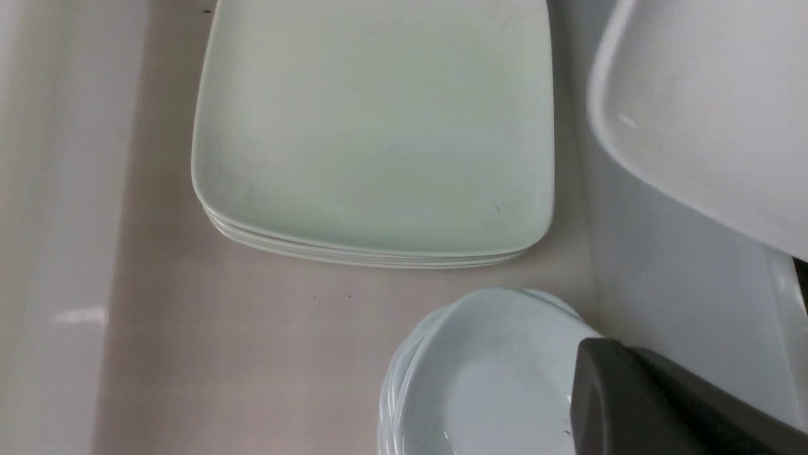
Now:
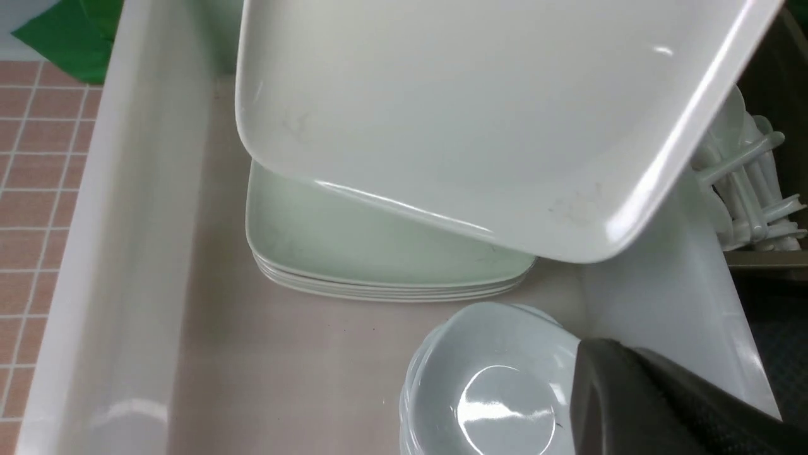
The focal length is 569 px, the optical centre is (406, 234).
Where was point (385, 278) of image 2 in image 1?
[366, 242]
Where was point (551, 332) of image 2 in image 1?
[568, 326]
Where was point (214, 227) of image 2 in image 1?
[152, 161]
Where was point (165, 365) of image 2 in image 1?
[88, 338]
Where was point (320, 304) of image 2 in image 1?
[284, 264]
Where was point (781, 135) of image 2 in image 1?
out of view
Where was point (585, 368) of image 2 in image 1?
on the gripper
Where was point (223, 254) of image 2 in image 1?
[163, 197]
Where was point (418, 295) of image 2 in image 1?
[404, 262]
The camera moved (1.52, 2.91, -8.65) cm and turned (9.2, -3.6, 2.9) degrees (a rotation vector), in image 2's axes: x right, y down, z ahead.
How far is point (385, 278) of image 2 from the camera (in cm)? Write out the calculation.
Same point in image 1: (366, 242)
Lens distortion: small
Corrected for the turn = (366, 242) rotated by (-9.2, 3.6, -2.9) degrees = (404, 335)
Parallax in y = 335 − 278 = 57 px
Pixels from centre = 335 − 234 = 101 px
Depth = (focal length × move down − pixels from centre × move ahead) ÷ parallax = (569 × 2.91 − 101 × (-8.65)) ÷ 57 = (1655.79 − (-873.65)) ÷ 57 = 2529.44 ÷ 57 = 44.4 cm
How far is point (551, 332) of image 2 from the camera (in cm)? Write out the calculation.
Same point in image 1: (568, 326)
Lens distortion: small
Corrected for the turn = (568, 326) rotated by (-9.2, 3.6, -2.9) degrees = (622, 416)
Parallax in y = 416 − 332 = 84 px
Pixels from centre = 416 − 234 = 182 px
Depth = (focal length × move down − pixels from centre × move ahead) ÷ parallax = (569 × 2.91 − 182 × (-8.65)) ÷ 84 = (1655.79 − (-1574.3)) ÷ 84 = 3230.09 ÷ 84 = 38.5 cm
